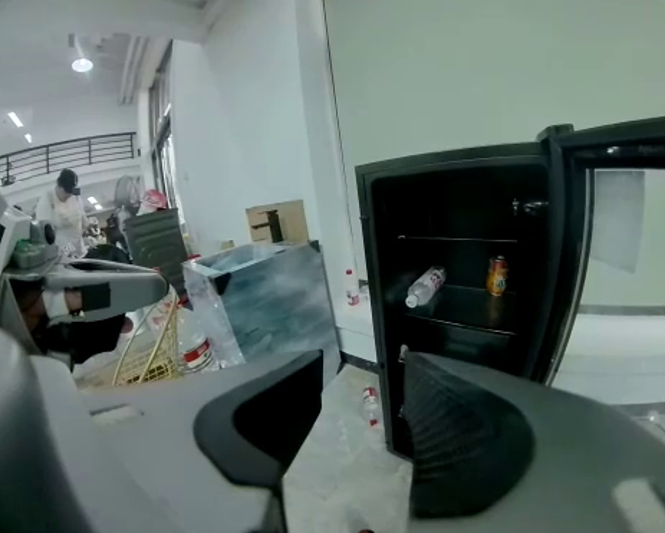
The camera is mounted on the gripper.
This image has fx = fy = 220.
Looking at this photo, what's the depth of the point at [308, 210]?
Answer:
It's roughly 107.8 centimeters from the lens.
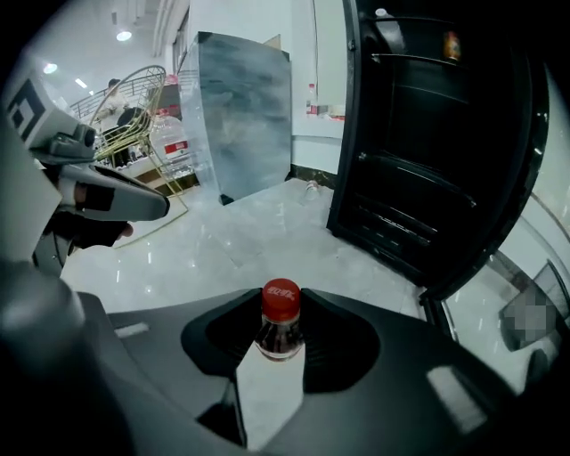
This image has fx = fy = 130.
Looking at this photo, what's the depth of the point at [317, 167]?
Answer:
It's roughly 76.8 centimeters from the lens.
